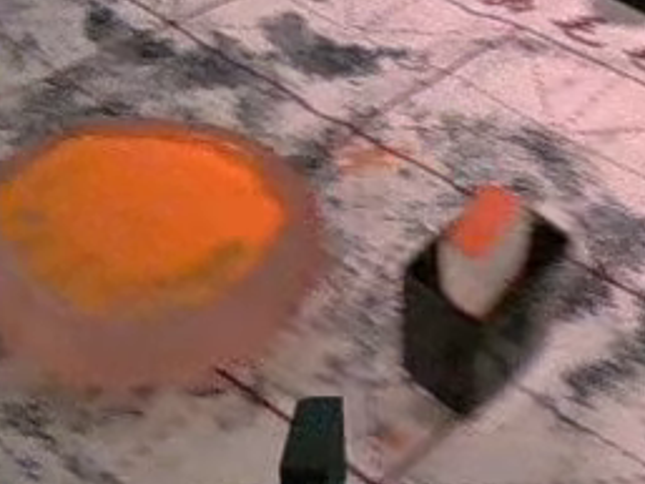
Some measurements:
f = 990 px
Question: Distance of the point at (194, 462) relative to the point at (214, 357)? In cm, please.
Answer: I get 2.6 cm.

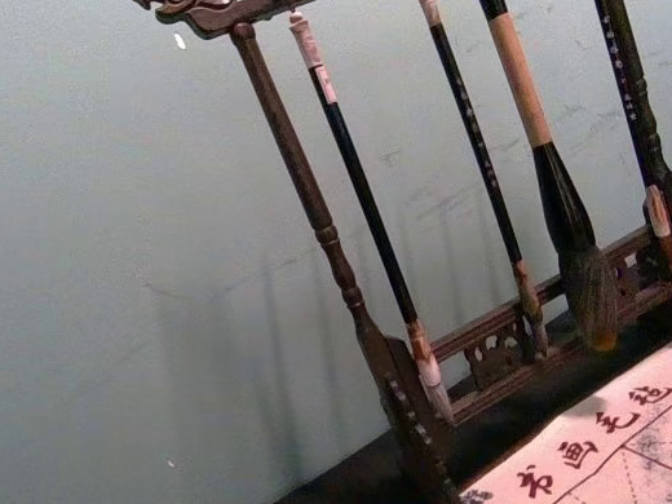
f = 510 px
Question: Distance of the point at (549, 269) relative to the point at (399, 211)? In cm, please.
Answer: I get 15.3 cm.

